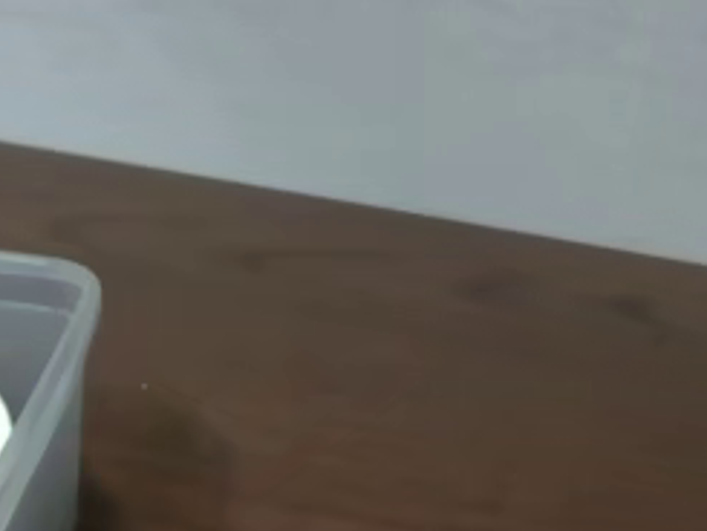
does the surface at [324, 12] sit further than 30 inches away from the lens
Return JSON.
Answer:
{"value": false}
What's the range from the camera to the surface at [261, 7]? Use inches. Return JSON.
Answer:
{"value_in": 22.1}
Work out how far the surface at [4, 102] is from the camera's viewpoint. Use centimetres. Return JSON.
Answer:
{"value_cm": 61.5}
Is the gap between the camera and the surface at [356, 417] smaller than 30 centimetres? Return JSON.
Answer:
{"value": false}
